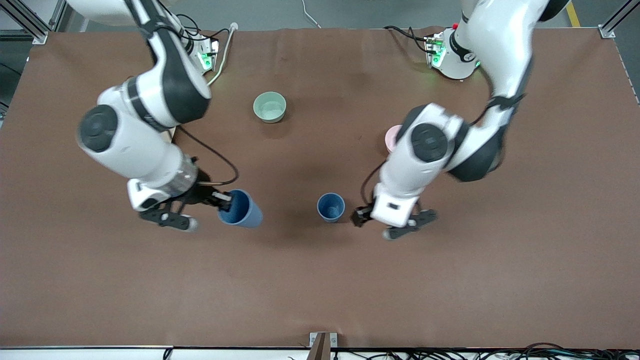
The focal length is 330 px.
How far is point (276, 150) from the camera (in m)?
1.190
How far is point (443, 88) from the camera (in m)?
1.262
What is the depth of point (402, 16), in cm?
246.6
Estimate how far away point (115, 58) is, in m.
1.353
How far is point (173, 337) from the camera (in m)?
0.975
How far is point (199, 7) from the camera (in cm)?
254.1
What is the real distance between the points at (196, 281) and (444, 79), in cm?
114.8
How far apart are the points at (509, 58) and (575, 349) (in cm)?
88.7
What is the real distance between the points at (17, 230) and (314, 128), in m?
1.058
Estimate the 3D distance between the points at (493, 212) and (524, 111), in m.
0.431
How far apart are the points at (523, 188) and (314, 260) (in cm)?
74.7
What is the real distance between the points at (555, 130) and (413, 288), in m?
0.784
